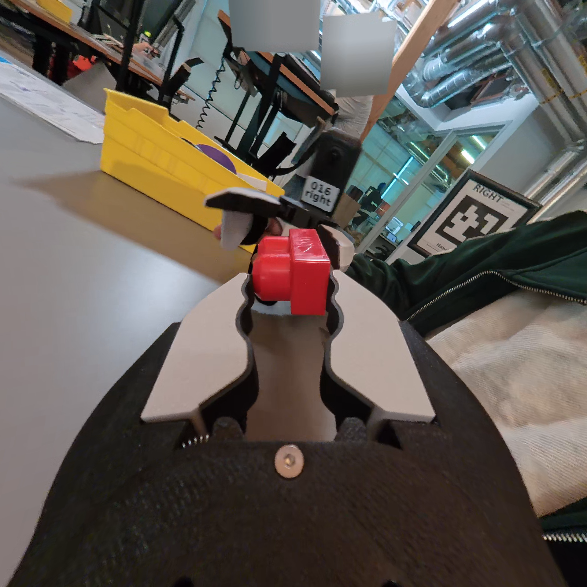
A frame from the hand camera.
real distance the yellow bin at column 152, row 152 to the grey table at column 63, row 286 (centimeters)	25
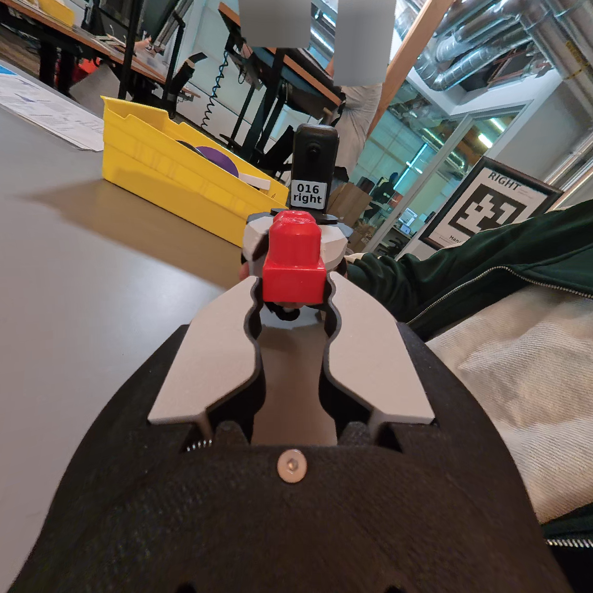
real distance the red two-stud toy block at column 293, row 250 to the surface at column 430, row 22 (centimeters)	327
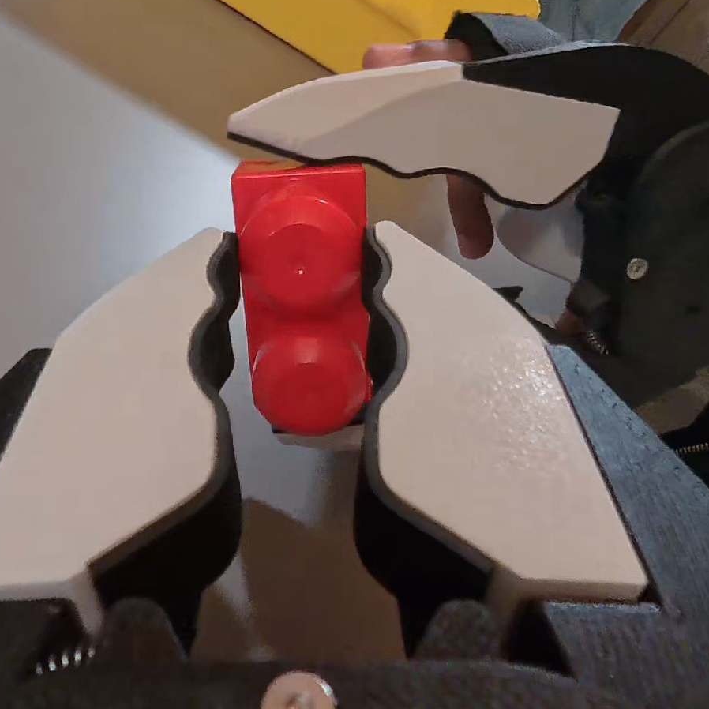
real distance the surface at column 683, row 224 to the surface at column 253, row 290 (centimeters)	11
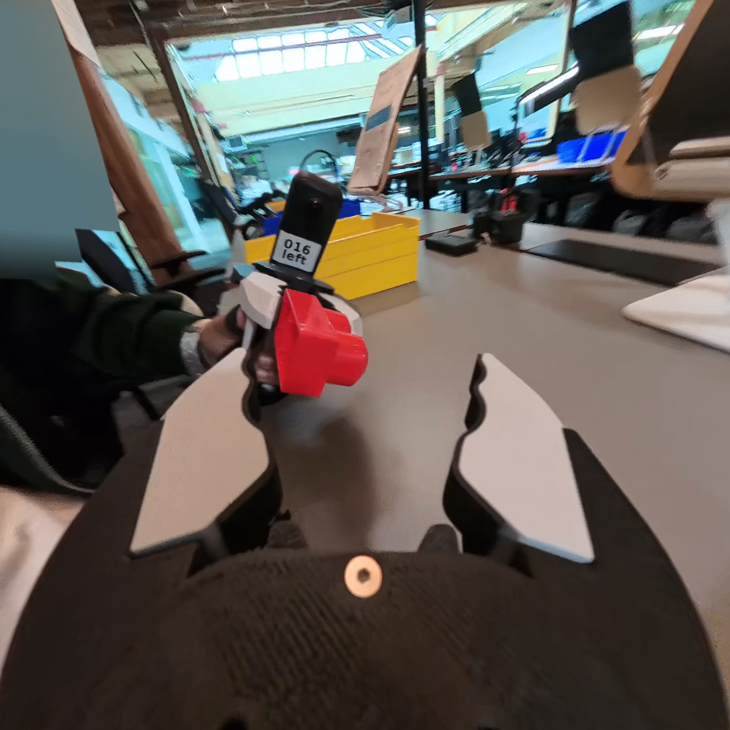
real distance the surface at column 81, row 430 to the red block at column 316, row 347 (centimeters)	36
